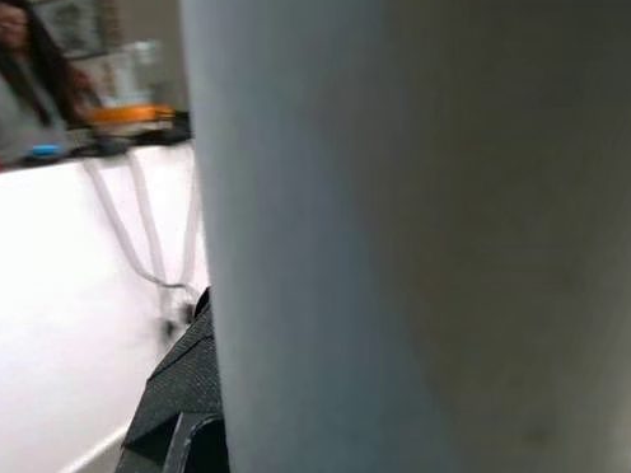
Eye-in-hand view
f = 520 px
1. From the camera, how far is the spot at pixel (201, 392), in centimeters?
7.0 cm
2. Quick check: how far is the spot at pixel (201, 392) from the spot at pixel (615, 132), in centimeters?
5.7 cm
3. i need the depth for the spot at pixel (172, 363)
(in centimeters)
7.7 cm
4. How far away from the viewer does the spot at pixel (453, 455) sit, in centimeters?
5.7 cm
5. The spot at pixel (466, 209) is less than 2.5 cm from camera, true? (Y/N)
N
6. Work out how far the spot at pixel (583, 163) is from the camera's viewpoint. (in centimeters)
4.3 cm
